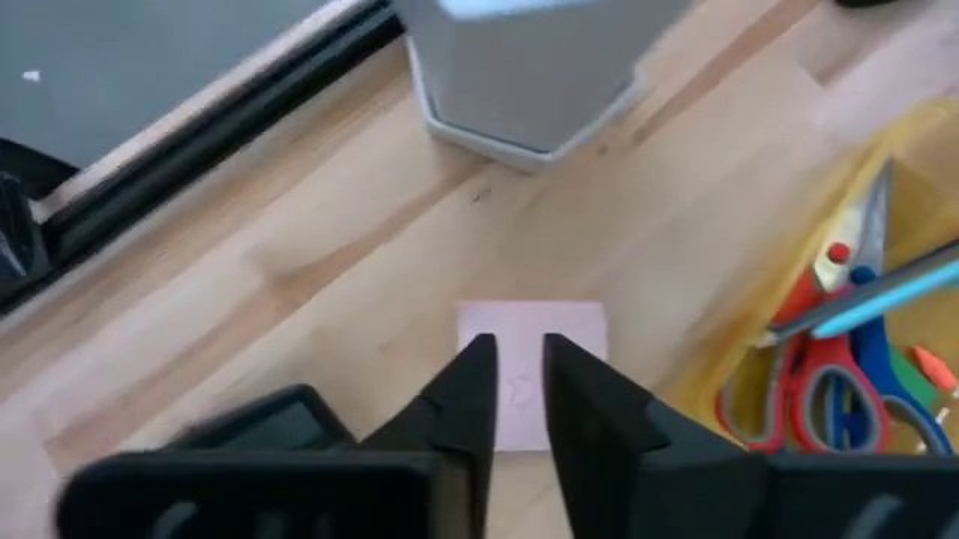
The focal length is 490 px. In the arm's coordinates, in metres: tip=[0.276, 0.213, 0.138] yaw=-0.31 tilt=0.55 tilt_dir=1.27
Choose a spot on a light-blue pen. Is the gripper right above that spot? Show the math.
Light-blue pen: at (907, 292)
Where the gripper would land: (505, 366)
Offset right in the picture ≈ 0.200 m
Offset up in the picture ≈ 0.035 m
Picture right, in the arm's axes = (cos(yaw), sin(yaw)) = (cos(-0.31), sin(-0.31)) = (0.952, -0.305)
Picture up, in the arm's axes = (-sin(yaw), cos(yaw)) = (0.305, 0.952)
Move = offset right * picture right + offset up * picture up = 0.200 * (0.952, -0.305) + 0.035 * (0.305, 0.952) = (0.201, -0.028) m
Target = tip + move = (0.276, 0.213) + (0.201, -0.028) = (0.477, 0.185) m
Distance to move = sqrt(0.201^2 + (-0.028)^2) = 0.203 m
Lined up (within 0.02 m)? 0.203 >= 0.02, so no
